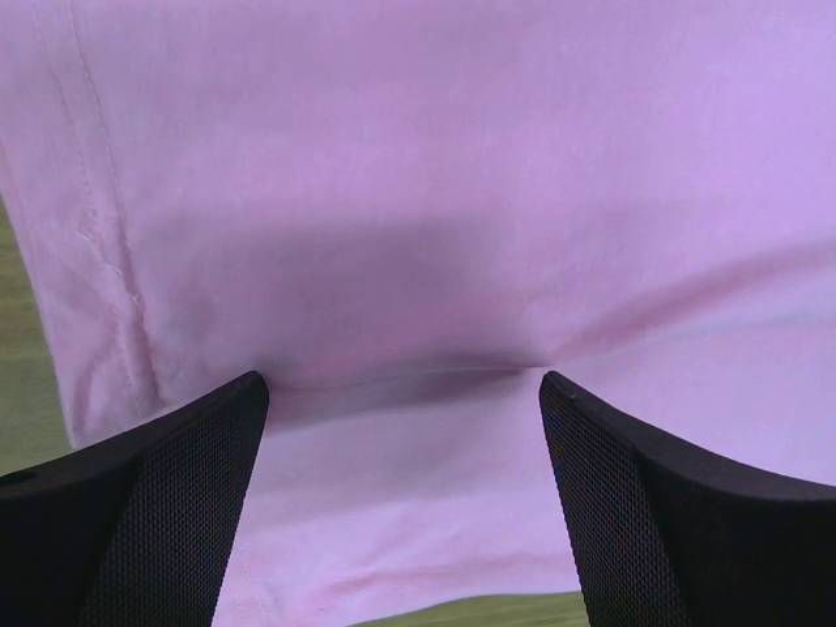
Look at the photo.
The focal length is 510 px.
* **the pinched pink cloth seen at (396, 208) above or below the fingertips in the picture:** above
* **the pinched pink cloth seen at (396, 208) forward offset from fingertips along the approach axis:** 0.030 m
